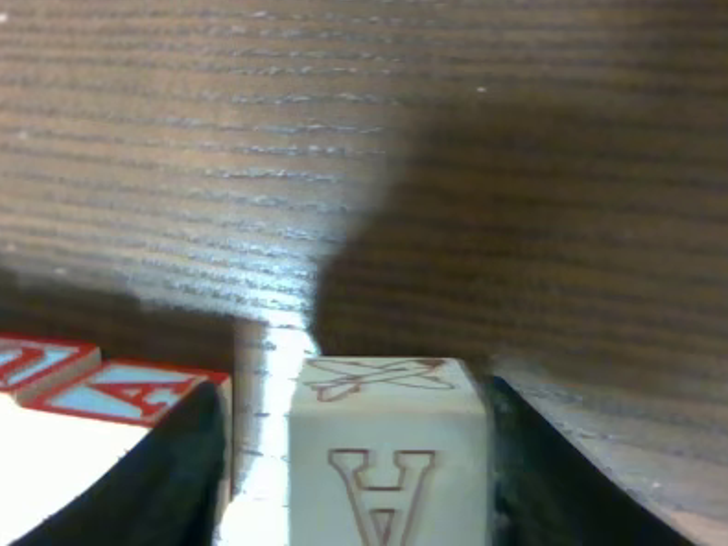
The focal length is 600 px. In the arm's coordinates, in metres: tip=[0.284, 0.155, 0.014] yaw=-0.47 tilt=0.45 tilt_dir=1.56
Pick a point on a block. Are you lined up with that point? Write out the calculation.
Block: pixel (389, 417)
Spot straight below the gripper: (339, 431)
Gap right in the image ≈ 0.010 m
Gap up in the image ≈ 0.007 m
Image right, in the arm's axes = (cos(yaw), sin(yaw)) = (cos(-0.47), sin(-0.47)) = (0.892, -0.453)
Image up, in the arm's axes = (-sin(yaw), cos(yaw)) = (0.453, 0.892)
Move = gap right × image right + gap up × image up = 0.010 × (0.892, -0.453) + 0.007 × (0.453, 0.892) = (0.012, 0.002) m
Target = tip + move = (0.284, 0.155) + (0.012, 0.002) = (0.296, 0.157) m
Length of the move = √(0.012² + 0.002²) = 0.012 m
Lined up (within 0.02 m)? 0.012 < 0.02, so yes
